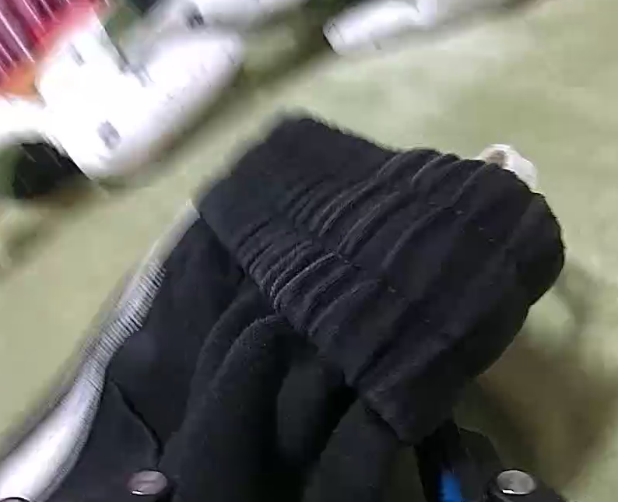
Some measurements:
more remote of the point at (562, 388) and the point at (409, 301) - the point at (562, 388)
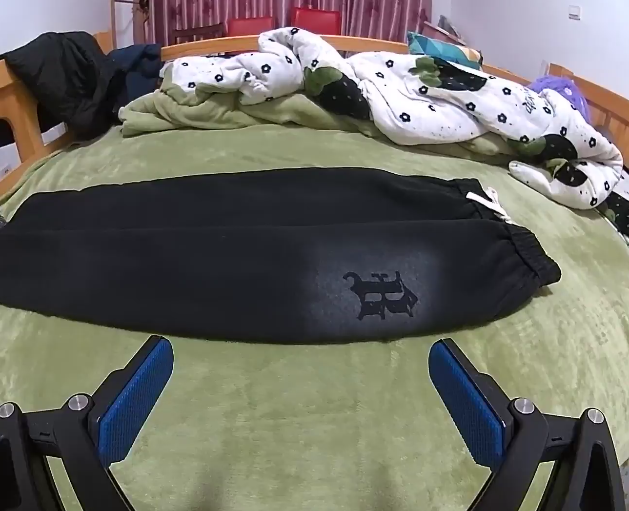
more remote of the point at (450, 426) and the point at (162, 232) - the point at (162, 232)
